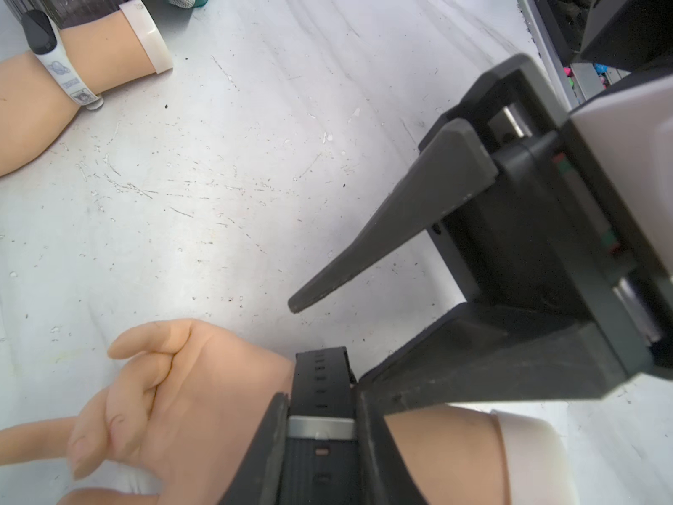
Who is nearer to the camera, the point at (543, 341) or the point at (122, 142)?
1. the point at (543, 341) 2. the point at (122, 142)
1. the point at (543, 341)

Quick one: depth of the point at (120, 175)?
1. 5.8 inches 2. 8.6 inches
2. 8.6 inches

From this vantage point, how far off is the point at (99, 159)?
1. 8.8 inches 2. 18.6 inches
1. 8.8 inches

